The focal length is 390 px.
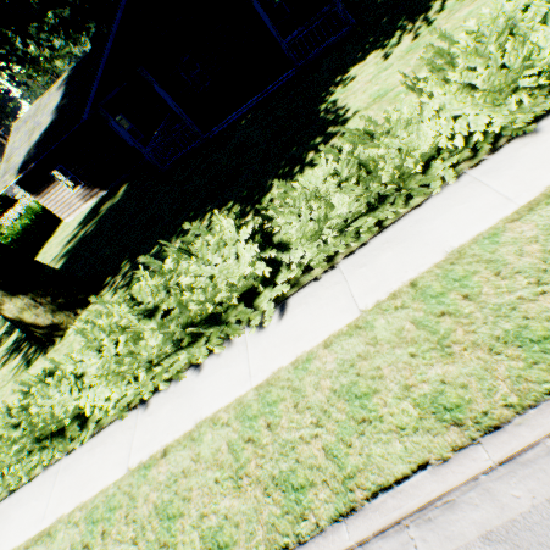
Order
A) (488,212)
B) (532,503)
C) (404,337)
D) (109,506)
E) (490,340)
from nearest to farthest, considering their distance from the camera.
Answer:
(532,503)
(490,340)
(404,337)
(488,212)
(109,506)

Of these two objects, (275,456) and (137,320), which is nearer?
(275,456)

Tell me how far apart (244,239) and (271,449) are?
115 inches

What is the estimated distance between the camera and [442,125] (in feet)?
16.7

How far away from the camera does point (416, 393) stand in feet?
12.1

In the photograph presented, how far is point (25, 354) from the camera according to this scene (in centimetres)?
1310

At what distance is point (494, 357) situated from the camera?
3.40 metres

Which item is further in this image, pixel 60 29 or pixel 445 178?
pixel 60 29

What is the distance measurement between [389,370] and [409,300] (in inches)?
34.2

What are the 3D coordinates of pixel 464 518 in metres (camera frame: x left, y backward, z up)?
(-1.46, -2.98, -1.87)

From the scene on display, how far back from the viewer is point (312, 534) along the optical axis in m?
3.58

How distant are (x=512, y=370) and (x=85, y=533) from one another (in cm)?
571

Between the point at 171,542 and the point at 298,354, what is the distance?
2413 millimetres

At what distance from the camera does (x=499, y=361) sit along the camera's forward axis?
3.35 m

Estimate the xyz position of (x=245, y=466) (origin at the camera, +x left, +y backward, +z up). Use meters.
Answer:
(0.30, -4.55, -2.12)

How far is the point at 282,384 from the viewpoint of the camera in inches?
195

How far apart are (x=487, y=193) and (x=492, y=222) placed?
0.55 metres

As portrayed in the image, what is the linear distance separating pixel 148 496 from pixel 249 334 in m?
2.32

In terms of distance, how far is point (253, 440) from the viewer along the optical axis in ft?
15.5

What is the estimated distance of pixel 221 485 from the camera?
182 inches

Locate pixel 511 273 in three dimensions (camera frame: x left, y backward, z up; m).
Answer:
(-2.43, -3.76, 0.01)

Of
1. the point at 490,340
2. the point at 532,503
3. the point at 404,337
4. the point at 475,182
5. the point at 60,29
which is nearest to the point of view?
the point at 532,503
